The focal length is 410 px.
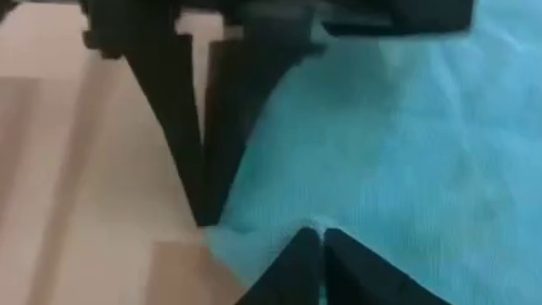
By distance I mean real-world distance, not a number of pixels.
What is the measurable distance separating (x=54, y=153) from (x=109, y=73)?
1.79 inches

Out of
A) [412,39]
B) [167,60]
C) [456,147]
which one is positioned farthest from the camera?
[412,39]

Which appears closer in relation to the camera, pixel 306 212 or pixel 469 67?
pixel 306 212

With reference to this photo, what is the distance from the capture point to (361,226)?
16.6 centimetres

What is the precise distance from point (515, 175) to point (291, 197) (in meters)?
0.102

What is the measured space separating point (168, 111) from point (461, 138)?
13.2 cm

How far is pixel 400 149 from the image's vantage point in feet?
0.601

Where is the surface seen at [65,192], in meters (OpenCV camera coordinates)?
(-0.084, 0.017, 0.168)

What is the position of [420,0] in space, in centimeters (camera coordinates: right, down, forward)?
(5.0, -5.0, 13.5)

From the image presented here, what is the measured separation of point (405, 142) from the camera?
0.185 meters

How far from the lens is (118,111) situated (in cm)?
18.6

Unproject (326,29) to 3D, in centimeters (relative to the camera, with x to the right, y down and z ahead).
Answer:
(2.1, -4.5, 15.1)

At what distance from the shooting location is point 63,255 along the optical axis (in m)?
0.156

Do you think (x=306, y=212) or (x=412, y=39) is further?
(x=412, y=39)

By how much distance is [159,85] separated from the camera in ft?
0.437

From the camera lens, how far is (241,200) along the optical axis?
169 mm

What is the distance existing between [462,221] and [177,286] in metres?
0.120

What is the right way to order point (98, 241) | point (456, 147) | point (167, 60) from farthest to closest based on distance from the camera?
point (456, 147) > point (98, 241) > point (167, 60)

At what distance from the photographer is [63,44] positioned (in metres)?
0.201

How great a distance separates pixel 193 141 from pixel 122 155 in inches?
1.93

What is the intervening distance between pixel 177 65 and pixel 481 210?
13.7cm

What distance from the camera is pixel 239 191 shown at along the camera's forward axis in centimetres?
17.1

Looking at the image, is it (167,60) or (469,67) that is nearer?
(167,60)
